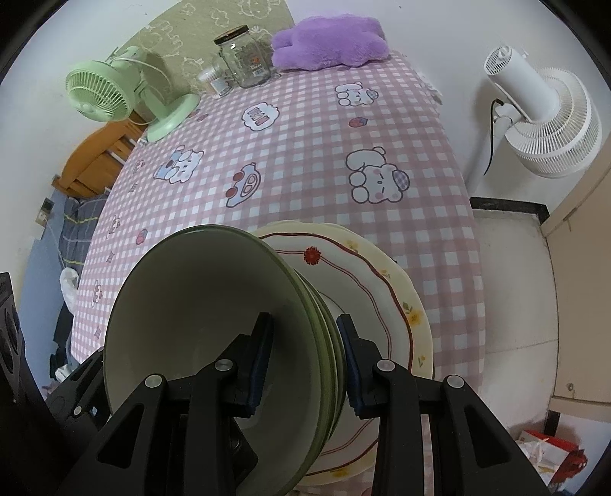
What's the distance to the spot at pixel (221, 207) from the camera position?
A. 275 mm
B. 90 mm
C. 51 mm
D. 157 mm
A. 275 mm
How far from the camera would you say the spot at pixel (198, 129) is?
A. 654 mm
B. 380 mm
B. 380 mm
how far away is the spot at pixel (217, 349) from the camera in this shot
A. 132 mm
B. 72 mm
A. 132 mm
